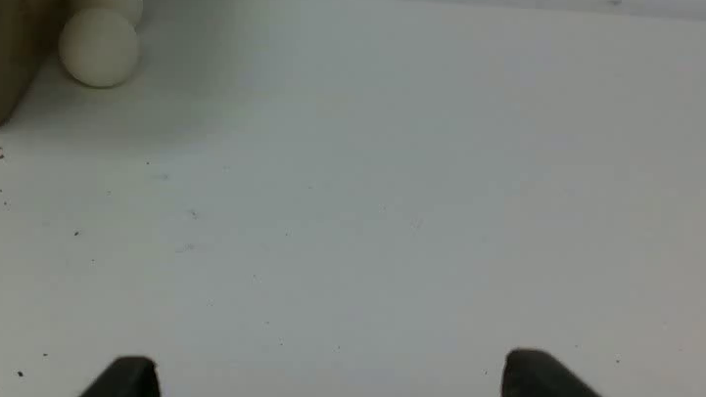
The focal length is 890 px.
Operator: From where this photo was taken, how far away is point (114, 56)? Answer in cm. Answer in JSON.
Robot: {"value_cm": 45.0}
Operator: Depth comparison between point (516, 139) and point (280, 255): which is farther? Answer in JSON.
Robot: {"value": "point (516, 139)"}
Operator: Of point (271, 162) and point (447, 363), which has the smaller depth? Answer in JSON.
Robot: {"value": "point (447, 363)"}
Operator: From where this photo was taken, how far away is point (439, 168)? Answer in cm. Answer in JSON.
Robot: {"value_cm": 42.7}
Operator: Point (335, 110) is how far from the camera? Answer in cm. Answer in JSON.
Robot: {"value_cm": 46.3}
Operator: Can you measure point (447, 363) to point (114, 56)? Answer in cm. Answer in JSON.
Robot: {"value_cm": 24.0}
